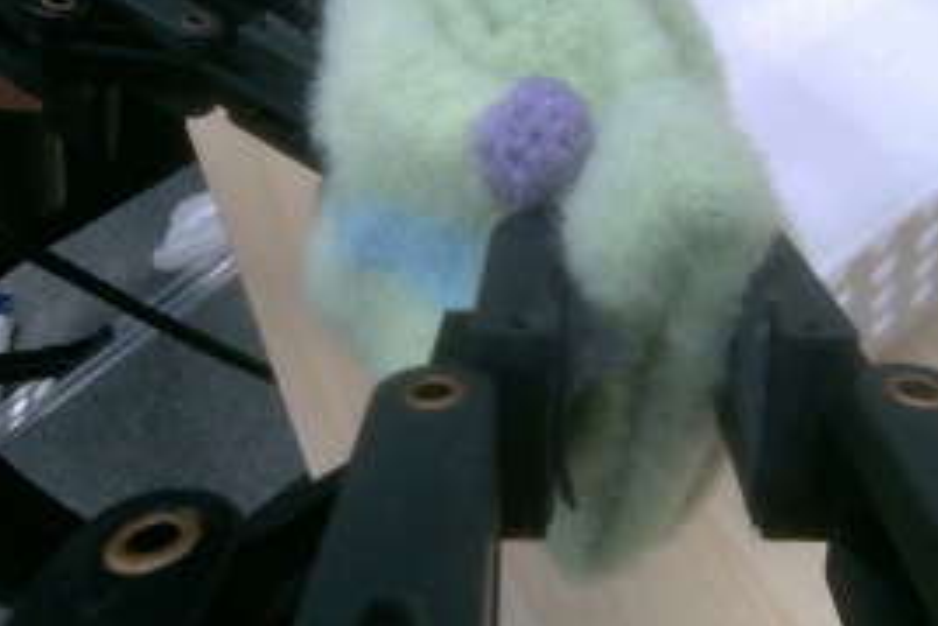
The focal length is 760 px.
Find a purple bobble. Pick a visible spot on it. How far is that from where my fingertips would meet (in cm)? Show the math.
Where the fingertips would meet: pixel (618, 261), depth ~ 11.2 cm
Purple bobble: pixel (533, 141), depth ~ 9.2 cm
Forward = object depth - fingertip depth = 9.2 - 11.2 = -2.0 cm
Right of the fingertips ~ -1.2 cm
Down from the fingertips ~ -1.6 cm
Straight-line distance = sqrt(forward**2 + right**2 + down**2) = sqrt((-2.0)**2 + (-1.2)**2 + (-1.6)**2) = 2.8 cm
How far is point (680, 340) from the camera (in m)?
0.09
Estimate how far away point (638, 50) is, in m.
0.10
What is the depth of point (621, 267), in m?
0.08
